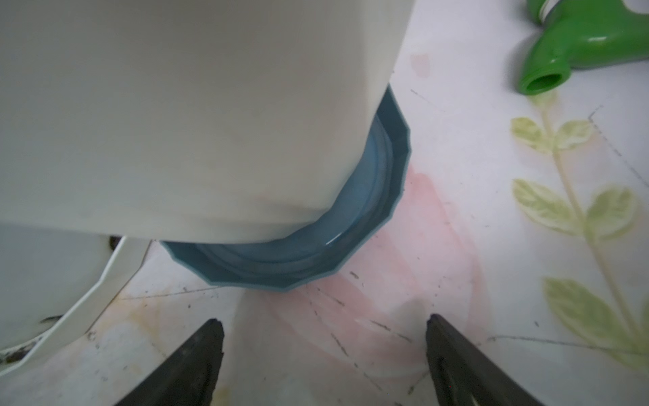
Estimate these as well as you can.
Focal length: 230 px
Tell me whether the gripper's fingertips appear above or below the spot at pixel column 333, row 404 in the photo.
above

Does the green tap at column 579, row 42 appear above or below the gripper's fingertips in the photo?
above

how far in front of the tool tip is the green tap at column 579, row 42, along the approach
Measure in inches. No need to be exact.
3 inches

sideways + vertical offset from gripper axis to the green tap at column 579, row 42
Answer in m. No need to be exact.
right: 0.14 metres, up: 0.10 metres

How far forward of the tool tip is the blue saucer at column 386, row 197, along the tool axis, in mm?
43 millimetres

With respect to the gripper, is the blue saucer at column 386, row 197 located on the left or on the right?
right

